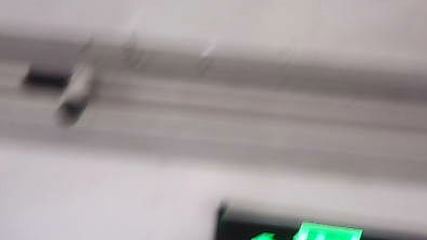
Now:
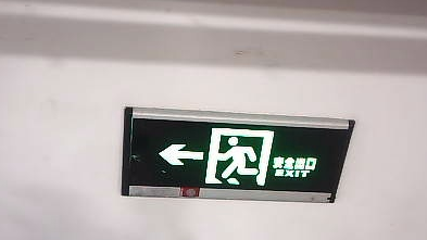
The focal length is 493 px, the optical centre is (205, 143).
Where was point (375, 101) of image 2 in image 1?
out of view
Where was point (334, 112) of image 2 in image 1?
[423, 220]
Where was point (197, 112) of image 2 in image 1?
[286, 210]
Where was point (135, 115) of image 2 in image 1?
[225, 213]
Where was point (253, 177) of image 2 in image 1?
out of view
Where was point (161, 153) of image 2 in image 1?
out of view
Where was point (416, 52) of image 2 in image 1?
out of view
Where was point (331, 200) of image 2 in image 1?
out of view
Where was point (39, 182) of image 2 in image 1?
out of view
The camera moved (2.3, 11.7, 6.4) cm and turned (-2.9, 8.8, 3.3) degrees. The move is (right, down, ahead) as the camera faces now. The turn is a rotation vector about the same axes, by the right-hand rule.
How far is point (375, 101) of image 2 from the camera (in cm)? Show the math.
Match in image 1: out of view, so can't triangulate
Depth ≈ 79.5 cm
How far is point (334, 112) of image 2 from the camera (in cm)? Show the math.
Match in image 1: (423, 220)
Lens distortion: small
Without the rotation = (423, 220) rotated by (2.9, -8.8, -3.3) degrees = (340, 181)
Parallax in y = 181 - 112 = 69 px
Pixels from centre = 181 - 143 = 38 px
Depth = (focal length * move down - pixels from centre * move ahead) / parallax = (493 * 11.7 - 38 * 6.4) / 69 = (5768.1 - 243.2) / 69 = 5524.9 / 69 = 80.1 cm
